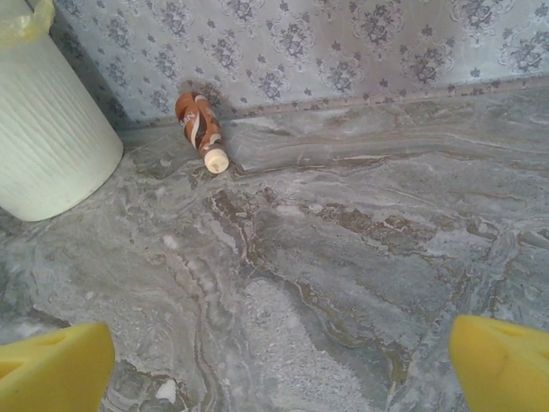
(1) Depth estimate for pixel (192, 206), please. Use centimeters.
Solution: 46.5 cm.
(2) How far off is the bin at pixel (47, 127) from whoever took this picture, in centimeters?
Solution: 48.6 cm.
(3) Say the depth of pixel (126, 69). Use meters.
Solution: 0.611 m.
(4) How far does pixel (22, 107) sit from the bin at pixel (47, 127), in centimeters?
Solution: 3.9 cm.
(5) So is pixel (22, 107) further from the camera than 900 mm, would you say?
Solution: No.
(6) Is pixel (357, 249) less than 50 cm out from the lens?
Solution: Yes.
